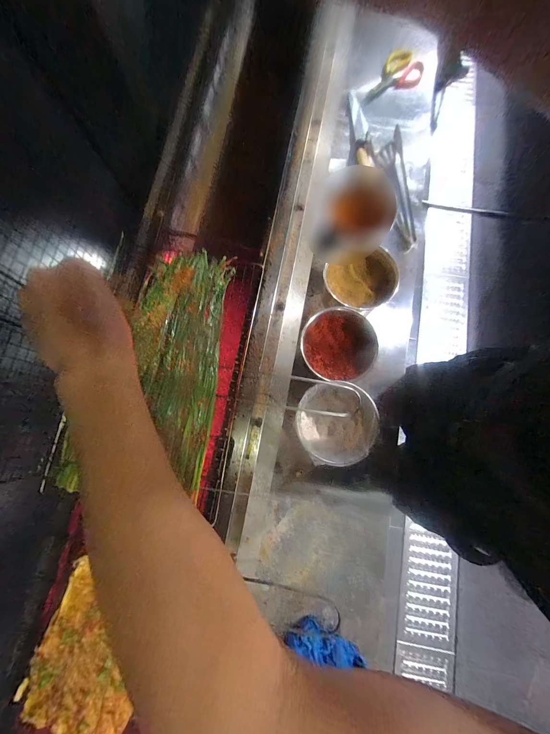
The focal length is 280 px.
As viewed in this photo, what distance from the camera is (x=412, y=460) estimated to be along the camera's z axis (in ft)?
2.03

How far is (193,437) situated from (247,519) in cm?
30.0

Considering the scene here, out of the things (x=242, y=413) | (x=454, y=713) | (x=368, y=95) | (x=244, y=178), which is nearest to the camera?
(x=454, y=713)

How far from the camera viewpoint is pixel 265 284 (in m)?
0.47

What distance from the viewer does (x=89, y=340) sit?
0.21 m

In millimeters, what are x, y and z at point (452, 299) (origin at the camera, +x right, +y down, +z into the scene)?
(512, -195, 806)

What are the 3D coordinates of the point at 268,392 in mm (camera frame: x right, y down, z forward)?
(-11, 42, 457)

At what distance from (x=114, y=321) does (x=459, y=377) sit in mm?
628

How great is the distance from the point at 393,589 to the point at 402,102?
3.926 feet

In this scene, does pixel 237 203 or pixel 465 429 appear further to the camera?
pixel 237 203

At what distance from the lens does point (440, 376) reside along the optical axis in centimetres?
60.1

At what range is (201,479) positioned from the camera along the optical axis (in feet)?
1.24

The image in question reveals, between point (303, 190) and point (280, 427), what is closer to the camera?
point (280, 427)

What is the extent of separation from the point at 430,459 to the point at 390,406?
13.7 cm

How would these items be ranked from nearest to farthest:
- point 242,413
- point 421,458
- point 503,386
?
point 242,413 → point 503,386 → point 421,458

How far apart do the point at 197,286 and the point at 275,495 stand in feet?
1.47

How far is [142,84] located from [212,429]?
2.010 ft

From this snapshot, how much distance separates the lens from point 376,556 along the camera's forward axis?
57.9 cm

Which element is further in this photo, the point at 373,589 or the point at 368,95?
the point at 368,95

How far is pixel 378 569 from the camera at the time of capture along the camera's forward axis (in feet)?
1.88

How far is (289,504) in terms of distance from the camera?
598 mm

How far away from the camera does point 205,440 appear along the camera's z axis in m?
0.39

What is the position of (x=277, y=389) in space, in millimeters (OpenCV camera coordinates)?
(4, 38, 468)
